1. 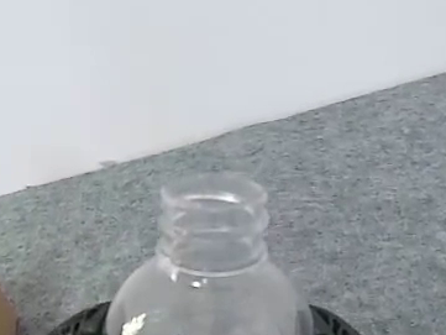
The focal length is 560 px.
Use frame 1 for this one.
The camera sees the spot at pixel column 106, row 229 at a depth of 0.40 metres.
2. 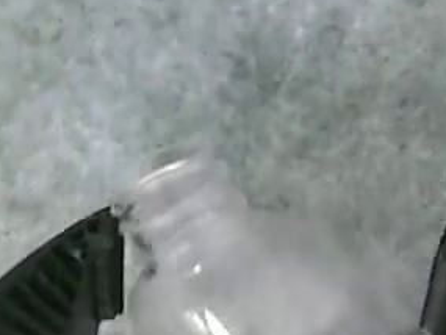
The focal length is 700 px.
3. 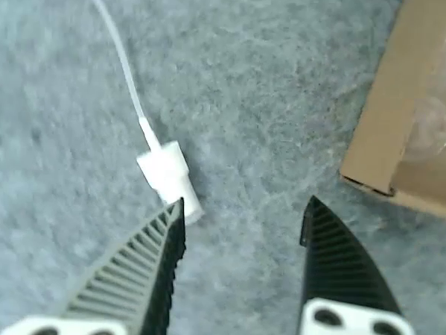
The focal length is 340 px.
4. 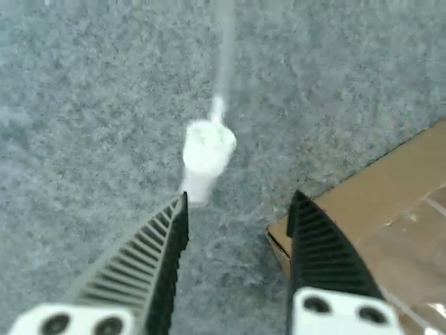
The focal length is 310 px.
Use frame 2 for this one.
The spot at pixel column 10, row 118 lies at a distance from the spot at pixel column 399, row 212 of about 0.08 metres.
